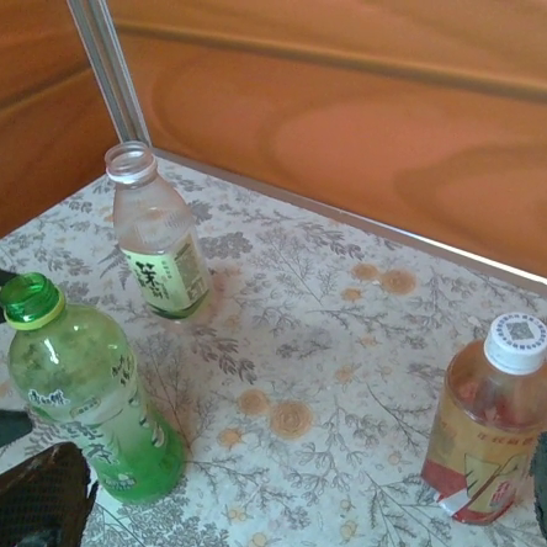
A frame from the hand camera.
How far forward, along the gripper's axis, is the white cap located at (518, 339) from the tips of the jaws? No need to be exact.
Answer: 138 millimeters
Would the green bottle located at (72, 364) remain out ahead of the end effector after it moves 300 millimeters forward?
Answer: nope
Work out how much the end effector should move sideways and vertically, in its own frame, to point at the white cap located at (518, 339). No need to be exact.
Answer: right: 108 millimeters, then down: 56 millimeters
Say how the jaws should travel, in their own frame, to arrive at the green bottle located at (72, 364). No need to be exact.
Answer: left: 131 millimeters, then down: 80 millimeters, then forward: 150 millimeters
